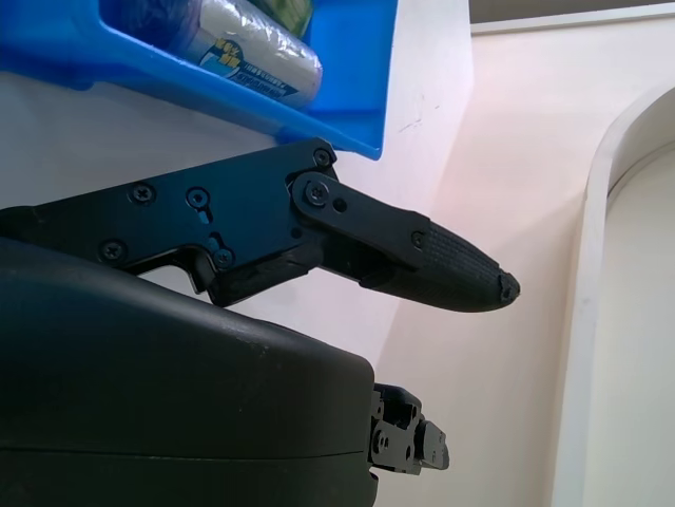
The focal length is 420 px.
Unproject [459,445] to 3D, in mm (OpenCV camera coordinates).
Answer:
(220, 371, 802)

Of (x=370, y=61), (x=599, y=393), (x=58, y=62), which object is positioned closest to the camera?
(x=58, y=62)

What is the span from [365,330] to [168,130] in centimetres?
38.4

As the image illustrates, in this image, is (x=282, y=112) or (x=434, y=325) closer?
(x=282, y=112)

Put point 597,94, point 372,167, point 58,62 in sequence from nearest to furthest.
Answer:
1. point 58,62
2. point 372,167
3. point 597,94

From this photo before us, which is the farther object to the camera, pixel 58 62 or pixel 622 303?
pixel 622 303

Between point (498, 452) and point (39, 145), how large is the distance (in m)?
0.845

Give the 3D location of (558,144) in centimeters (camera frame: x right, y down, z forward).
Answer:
(49.1, -25.5, 95.3)

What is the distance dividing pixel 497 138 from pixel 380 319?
0.631 metres

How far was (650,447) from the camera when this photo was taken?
0.708 metres

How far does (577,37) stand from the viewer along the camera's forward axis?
1033 millimetres

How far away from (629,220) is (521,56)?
50.3 cm

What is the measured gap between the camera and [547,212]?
908mm

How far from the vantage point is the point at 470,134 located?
1.023 meters

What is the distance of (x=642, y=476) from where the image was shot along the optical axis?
2.287ft

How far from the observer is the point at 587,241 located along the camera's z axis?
2.309ft

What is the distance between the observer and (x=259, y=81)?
23.8 cm

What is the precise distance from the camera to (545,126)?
0.976m

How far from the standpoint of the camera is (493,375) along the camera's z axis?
827 millimetres

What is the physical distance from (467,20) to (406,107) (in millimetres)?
345

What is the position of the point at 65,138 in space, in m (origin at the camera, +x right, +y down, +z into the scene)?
(-0.132, -0.054, 0.193)

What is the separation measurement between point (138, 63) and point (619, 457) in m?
0.899
